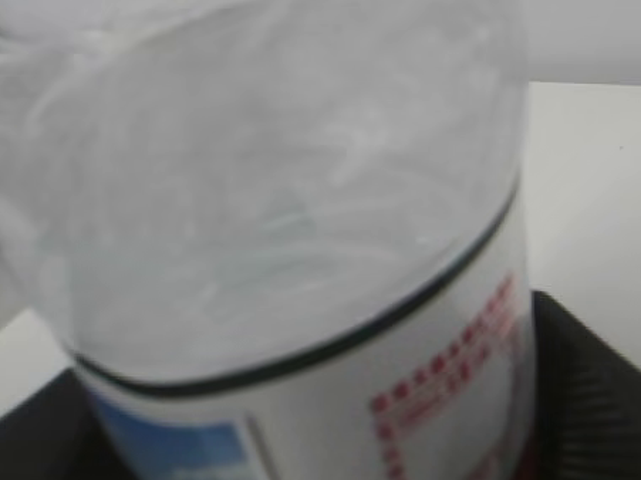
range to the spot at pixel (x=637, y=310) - 22.5 centimetres
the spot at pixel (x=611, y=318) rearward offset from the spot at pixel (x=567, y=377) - 13.5 centimetres
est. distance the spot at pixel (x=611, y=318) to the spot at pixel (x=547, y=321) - 13.7 centimetres
